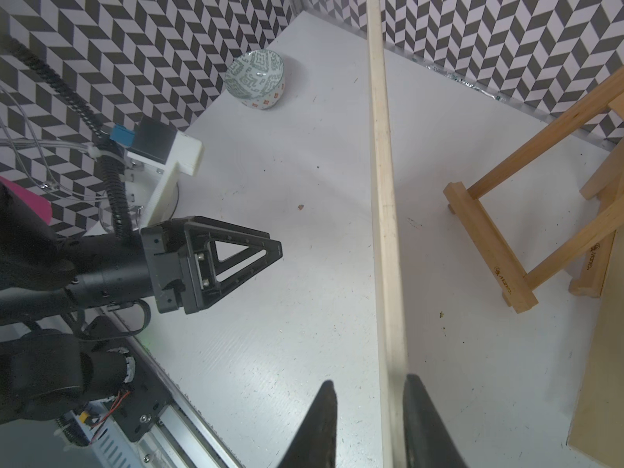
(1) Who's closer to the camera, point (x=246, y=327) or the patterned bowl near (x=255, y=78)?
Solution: The nearer one is point (x=246, y=327).
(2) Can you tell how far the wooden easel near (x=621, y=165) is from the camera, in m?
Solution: It's about 0.322 m away.
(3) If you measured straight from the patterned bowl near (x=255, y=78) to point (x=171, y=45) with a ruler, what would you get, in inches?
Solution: Close to 6.1 in.
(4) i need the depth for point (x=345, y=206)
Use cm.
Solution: About 45.8 cm.
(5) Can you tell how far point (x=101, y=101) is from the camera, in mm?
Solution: Its depth is about 513 mm.
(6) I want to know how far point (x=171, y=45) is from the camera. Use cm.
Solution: 54.3 cm.
